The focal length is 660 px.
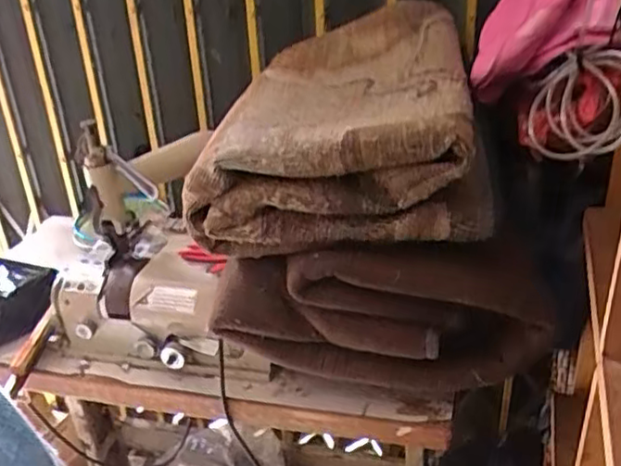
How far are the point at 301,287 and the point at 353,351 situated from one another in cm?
11.6

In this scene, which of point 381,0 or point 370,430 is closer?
point 370,430

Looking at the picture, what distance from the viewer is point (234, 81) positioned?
1.230 meters

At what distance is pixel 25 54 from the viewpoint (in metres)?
1.414

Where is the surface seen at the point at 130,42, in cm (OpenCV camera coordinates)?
(-34.4, -36.4, 128.7)

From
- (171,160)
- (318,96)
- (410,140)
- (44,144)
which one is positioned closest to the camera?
(410,140)

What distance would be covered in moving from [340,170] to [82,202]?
3.162ft

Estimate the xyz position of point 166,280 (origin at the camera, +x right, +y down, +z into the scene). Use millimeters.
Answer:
(-218, 72, 1010)

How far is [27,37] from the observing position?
1391mm

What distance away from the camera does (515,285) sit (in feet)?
2.780

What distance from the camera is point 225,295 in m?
0.861

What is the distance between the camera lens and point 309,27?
1.145m

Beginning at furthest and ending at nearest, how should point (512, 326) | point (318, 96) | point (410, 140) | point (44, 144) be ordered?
point (44, 144) > point (318, 96) > point (512, 326) > point (410, 140)

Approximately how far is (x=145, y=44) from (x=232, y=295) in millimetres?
645

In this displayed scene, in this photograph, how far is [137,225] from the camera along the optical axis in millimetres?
1123

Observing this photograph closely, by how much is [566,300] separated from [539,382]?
76.0 cm

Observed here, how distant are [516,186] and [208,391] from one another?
0.592m

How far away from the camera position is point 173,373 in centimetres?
101.7

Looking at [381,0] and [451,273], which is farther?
[381,0]

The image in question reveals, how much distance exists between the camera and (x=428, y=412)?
0.906 meters

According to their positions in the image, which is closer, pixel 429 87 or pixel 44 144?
pixel 429 87

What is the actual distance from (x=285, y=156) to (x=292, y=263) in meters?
0.142

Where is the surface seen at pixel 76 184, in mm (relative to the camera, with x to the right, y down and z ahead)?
(-518, -106, 1489)
